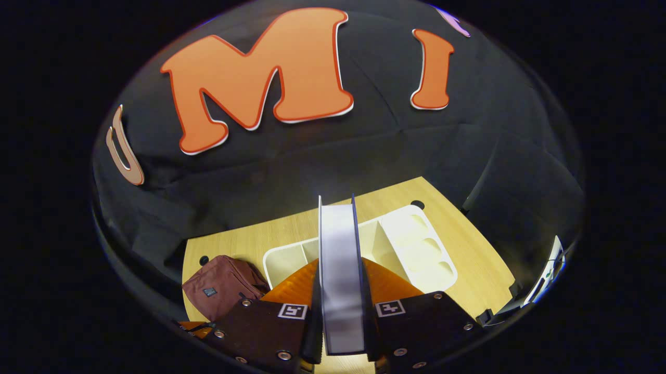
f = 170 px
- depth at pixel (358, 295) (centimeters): 9.9
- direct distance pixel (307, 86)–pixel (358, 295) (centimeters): 34.2
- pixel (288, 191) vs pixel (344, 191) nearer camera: pixel (288, 191)
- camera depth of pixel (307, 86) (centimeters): 24.4
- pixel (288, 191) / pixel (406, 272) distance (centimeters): 38.7
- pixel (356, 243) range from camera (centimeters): 13.4
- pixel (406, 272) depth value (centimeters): 24.4
